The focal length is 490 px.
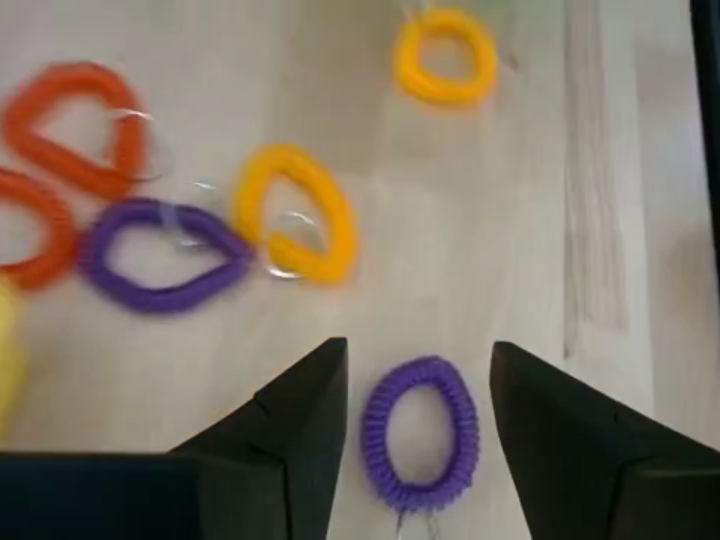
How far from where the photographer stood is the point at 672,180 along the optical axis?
0.30 meters

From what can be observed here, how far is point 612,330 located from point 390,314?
0.12 meters

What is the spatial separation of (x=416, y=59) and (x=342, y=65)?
0.04 m

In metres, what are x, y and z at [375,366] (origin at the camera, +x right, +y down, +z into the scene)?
(0.007, 0.041, 0.203)

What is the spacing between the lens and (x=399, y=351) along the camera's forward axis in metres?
0.21

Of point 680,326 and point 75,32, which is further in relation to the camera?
point 680,326

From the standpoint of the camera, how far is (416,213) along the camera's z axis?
232mm

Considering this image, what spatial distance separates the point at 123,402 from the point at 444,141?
18.8cm

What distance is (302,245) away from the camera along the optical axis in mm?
204

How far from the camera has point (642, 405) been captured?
0.778 feet

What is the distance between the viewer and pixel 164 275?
7.46 inches

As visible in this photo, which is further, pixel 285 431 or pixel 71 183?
pixel 71 183

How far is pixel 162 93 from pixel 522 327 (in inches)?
7.67

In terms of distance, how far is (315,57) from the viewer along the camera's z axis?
24.3 centimetres

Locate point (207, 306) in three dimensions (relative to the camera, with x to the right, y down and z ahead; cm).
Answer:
(-5.9, 1.4, 19.1)

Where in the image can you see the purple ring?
(420, 435)

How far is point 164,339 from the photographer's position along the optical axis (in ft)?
0.60

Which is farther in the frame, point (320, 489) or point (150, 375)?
point (150, 375)
